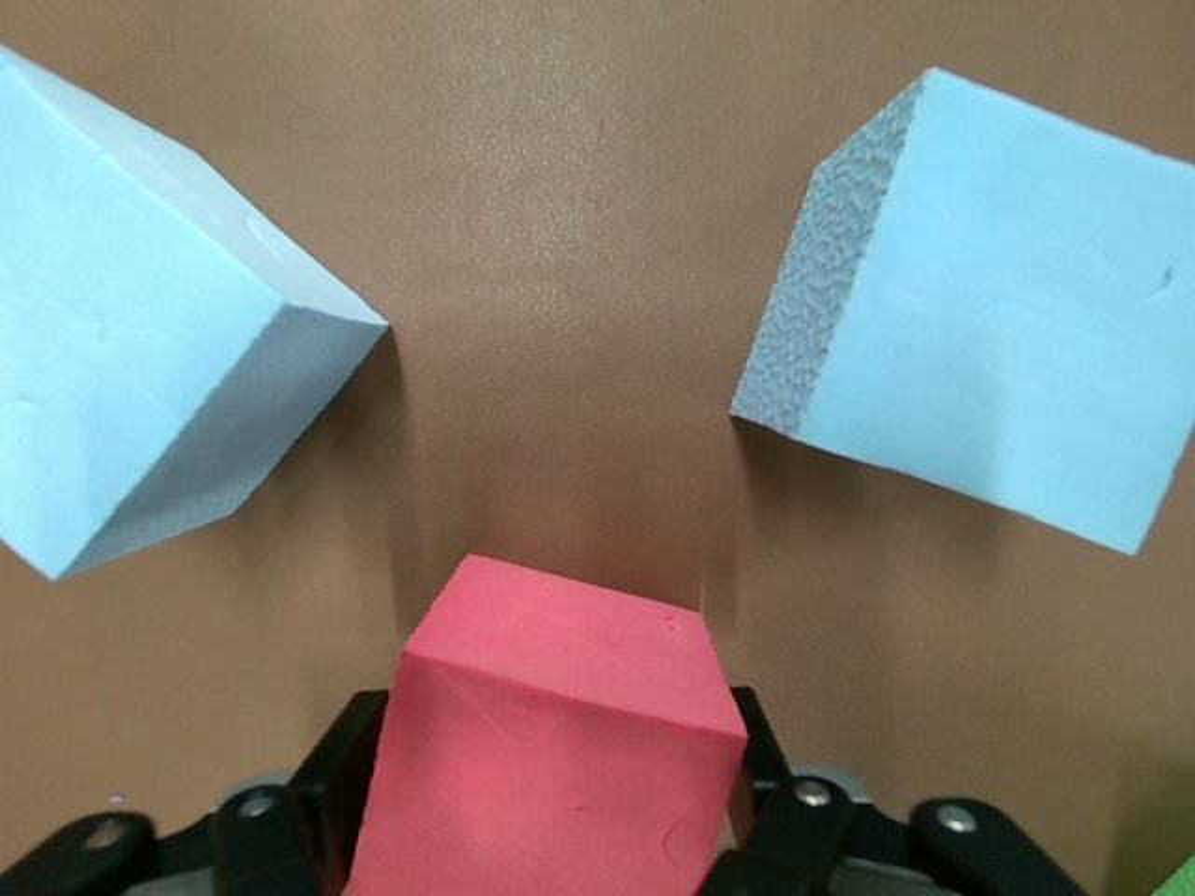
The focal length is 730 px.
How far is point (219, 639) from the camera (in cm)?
17.8
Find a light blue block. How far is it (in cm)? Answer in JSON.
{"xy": [977, 331], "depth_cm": 11.3}
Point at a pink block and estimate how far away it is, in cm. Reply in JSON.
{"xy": [562, 745], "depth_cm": 11.7}
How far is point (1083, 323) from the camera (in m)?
0.113
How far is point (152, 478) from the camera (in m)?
0.117
